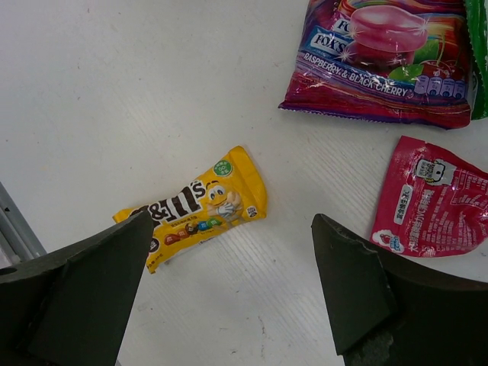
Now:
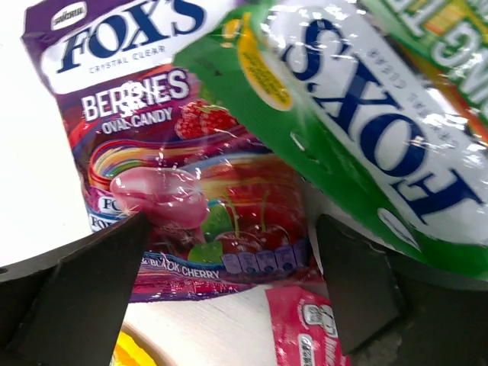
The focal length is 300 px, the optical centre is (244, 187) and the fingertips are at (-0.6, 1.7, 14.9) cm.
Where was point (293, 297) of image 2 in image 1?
[414, 151]
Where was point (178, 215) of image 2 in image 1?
[402, 41]
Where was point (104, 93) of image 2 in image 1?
out of view
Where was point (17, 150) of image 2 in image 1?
out of view
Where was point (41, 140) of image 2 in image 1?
out of view
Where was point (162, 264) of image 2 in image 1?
[360, 80]
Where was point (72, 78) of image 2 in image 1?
out of view
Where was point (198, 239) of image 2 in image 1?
[406, 61]
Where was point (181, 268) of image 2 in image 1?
[376, 85]
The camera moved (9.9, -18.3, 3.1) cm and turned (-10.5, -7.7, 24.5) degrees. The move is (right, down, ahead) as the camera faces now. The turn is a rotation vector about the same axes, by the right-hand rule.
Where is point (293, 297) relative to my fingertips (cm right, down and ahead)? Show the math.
Same point in image 1: (414, 151)
Lens distortion: small
Corrected for the turn = (414, 151) rotated by (10.5, 7.7, -24.5) degrees = (436, 0)
Disparity in y = 0 - 297 = -297 px
Pixels from centre = 0 - 187 = -187 px
Depth = (focal length · move down - pixels from centre · move ahead) / disparity = (300 · (-18.3) - (-187) · 3.1) / (-297) = (-5490 - (-579.7)) / (-297) = -4910.3 / (-297) = 16.5 cm
Right of the camera = (x - centre x) · depth / focal length = (293 - 244) · 16.5 / 300 = 2.7 cm
Down from the camera = (y - centre y) · depth / focal length = (297 - 187) · 16.5 / 300 = 6.0 cm
From the fingertips = (right, down, depth) - fingertips = (2.7, 6.0, 16.5) - (-0.6, 1.7, 14.9) = (3.3, 4.3, 1.6) cm
Between the fingers? no
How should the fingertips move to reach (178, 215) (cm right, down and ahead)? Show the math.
Same point in image 1: (402, 41)
Lens distortion: small
Corrected for the turn = (402, 41) rotated by (10.5, 7.7, -24.5) degrees = (376, -126)
Disparity in y = -126 - 215 = -341 px
Pixels from centre = -126 - 187 = -313 px
Depth = (focal length · move down - pixels from centre · move ahead) / disparity = (300 · (-18.3) - (-313) · 3.1) / (-341) = (-5490 - (-970.3)) / (-341) = -4519.7 / (-341) = 13.3 cm
Right of the camera = (x - centre x) · depth / focal length = (178 - 244) · 13.3 / 300 = -2.9 cm
Down from the camera = (y - centre y) · depth / focal length = (215 - 187) · 13.3 / 300 = 1.2 cm
From the fingertips = (right, down, depth) - fingertips = (-2.9, 1.2, 13.3) - (-0.6, 1.7, 14.9) = (-2.3, -0.5, -1.6) cm
Between the fingers? maybe
